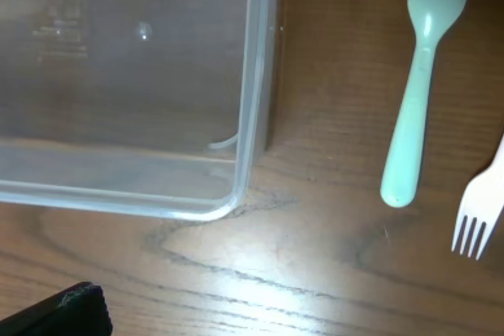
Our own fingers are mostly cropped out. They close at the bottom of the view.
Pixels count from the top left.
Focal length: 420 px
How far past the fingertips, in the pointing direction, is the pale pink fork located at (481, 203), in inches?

6.2

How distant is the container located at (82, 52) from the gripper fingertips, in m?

0.261

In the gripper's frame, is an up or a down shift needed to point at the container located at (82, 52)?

up

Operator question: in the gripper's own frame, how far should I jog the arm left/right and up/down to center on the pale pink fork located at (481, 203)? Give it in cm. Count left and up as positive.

(-11.2, -5.7)

